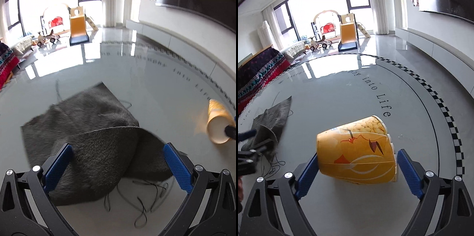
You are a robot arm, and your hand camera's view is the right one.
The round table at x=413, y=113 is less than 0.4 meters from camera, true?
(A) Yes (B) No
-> (A)
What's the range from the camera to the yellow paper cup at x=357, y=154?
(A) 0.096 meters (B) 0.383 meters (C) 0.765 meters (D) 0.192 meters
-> (A)
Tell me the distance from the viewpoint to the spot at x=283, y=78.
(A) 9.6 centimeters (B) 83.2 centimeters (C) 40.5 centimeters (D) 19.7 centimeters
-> (C)
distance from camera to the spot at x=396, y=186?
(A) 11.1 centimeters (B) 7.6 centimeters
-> (A)
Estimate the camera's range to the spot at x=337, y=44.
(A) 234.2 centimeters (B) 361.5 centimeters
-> (A)
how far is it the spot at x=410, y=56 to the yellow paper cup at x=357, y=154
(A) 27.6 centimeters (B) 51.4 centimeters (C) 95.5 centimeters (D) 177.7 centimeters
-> (D)
